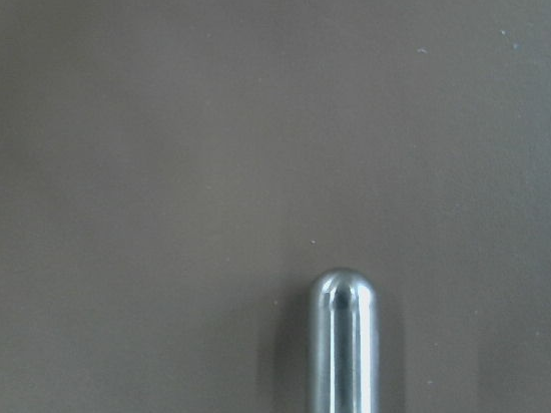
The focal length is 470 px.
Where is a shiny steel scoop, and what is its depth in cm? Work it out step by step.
Location: (344, 335)
Endpoints: (310, 349), (377, 350)
Span in the image = √((377 − 310)² + (350 − 349)²) = 67 px
Actual span ≈ 2.3 cm
Distance = focal length × actual span / span in the image = 470 × 2.3 / 67 = 16.1 cm
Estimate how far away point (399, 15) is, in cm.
18.3
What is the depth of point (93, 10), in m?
0.192
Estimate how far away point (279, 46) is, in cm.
18.5
